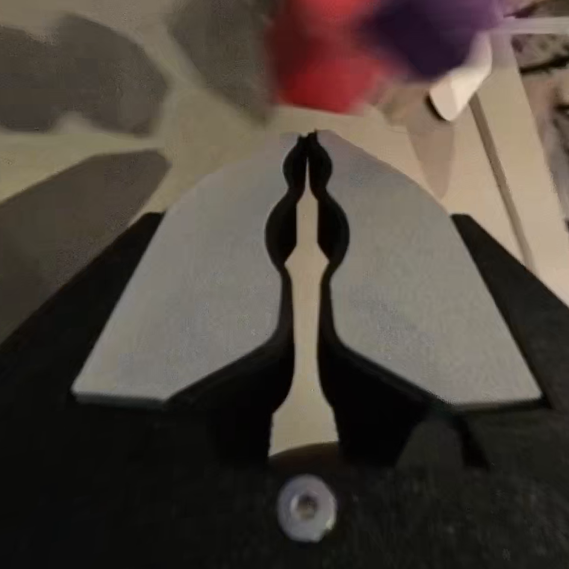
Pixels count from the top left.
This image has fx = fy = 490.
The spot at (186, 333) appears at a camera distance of 7.6 centimetres.
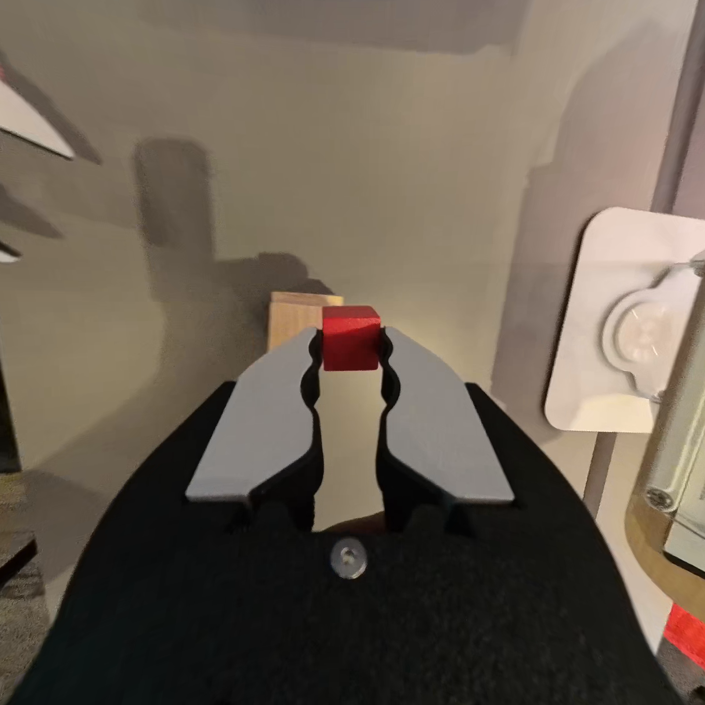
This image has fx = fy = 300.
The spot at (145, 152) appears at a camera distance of 22.7 centimetres.
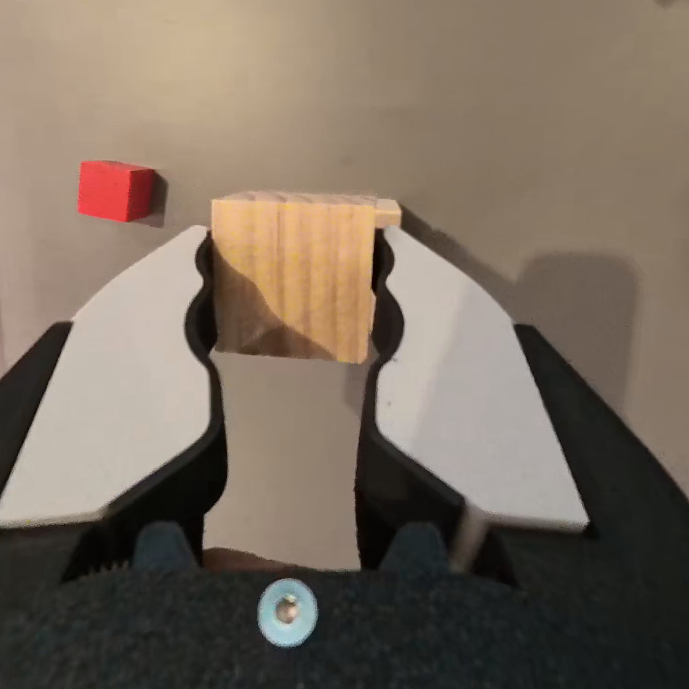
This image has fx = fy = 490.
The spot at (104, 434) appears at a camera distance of 7.1 centimetres.
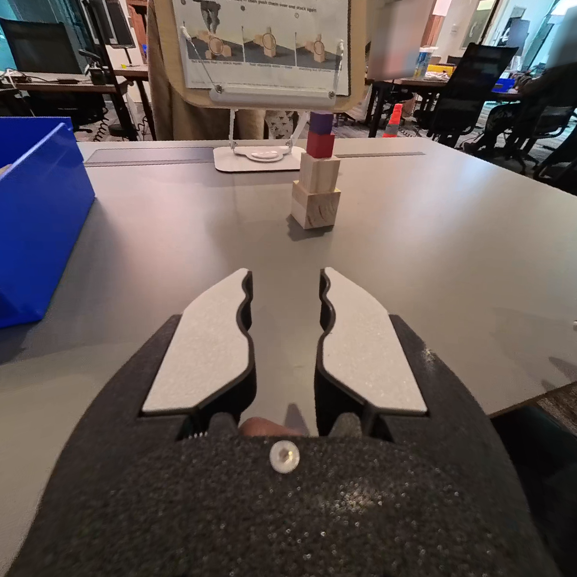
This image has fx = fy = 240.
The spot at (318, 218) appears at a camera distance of 34.4 centimetres.
